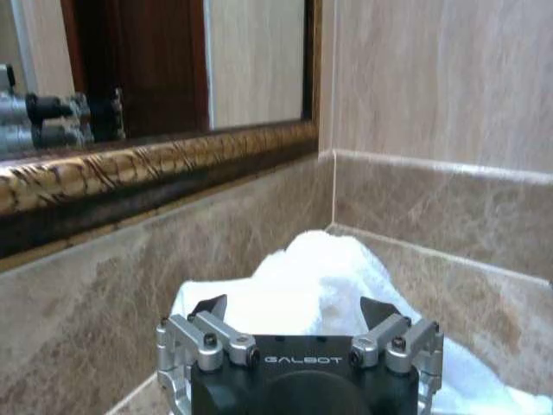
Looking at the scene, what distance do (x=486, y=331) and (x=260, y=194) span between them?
315 millimetres

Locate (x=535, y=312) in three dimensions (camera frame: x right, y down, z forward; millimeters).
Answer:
(344, 105, 379)

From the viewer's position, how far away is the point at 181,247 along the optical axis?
0.975 feet

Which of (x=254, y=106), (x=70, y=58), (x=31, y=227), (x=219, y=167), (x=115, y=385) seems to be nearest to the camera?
(x=31, y=227)

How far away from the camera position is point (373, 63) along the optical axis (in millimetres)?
533

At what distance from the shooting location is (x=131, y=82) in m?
1.14

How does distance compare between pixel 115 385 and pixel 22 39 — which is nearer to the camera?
pixel 115 385

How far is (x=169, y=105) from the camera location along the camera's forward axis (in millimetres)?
1034

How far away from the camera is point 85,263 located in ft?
0.73

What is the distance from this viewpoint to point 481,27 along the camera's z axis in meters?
0.44

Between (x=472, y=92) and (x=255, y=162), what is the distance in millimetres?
368

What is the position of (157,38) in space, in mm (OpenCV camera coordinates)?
(-441, -461, 1009)

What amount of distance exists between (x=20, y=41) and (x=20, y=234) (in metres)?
1.62

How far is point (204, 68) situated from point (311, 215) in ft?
1.49

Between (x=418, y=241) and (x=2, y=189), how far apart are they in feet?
1.83

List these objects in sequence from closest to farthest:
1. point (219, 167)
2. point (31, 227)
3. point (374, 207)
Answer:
1. point (31, 227)
2. point (219, 167)
3. point (374, 207)

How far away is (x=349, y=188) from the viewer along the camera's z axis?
0.59 m

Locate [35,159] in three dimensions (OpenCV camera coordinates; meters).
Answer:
(-0.162, -0.025, 0.185)

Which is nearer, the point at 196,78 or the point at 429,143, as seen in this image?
the point at 429,143

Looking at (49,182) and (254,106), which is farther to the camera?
(254,106)

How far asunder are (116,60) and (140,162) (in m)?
1.17

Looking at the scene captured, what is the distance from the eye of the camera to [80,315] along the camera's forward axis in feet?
0.73

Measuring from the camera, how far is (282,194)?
1.456ft
